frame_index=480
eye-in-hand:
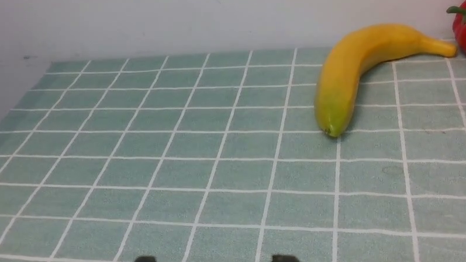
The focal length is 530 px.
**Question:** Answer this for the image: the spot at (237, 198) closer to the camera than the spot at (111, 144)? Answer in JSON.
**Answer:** {"value": true}

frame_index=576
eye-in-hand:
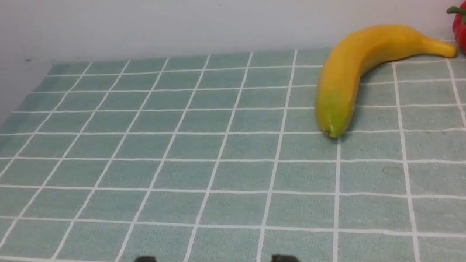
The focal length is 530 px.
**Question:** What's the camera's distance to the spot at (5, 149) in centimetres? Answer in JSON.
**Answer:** {"value_cm": 46.7}

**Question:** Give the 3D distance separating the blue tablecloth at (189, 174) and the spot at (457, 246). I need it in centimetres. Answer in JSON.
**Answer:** {"value_cm": 19.1}

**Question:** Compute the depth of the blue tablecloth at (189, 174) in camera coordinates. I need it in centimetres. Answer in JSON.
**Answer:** {"value_cm": 40.5}

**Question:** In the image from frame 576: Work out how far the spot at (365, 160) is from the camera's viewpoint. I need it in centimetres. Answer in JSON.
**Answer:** {"value_cm": 39.6}

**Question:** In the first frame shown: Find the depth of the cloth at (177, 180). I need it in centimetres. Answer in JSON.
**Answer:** {"value_cm": 39.9}

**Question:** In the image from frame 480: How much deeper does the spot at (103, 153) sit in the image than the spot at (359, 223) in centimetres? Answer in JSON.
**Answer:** {"value_cm": 9.8}

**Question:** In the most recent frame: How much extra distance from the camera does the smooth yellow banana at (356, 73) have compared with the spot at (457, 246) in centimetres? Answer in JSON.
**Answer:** {"value_cm": 12.8}

